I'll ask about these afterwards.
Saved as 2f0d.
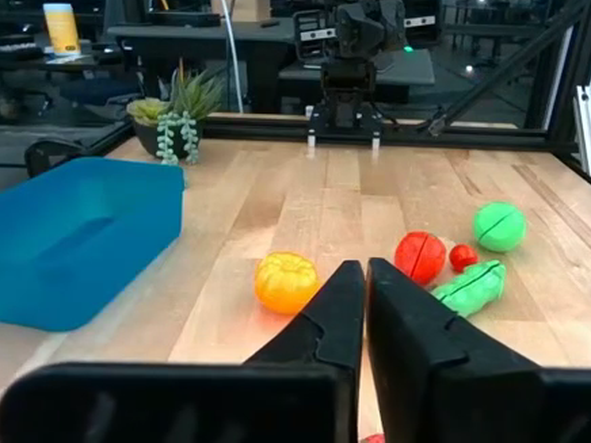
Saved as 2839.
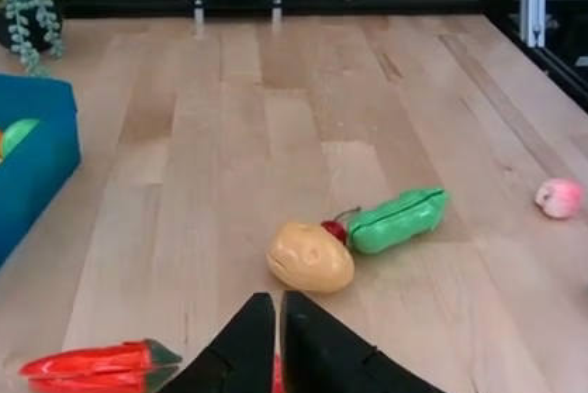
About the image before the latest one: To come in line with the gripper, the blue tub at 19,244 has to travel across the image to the right.
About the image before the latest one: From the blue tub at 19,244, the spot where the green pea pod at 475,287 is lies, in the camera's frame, 38.9 centimeters to the right, 2.9 centimeters down and 4.8 centimeters back.
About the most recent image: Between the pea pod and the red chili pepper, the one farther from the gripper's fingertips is the pea pod.
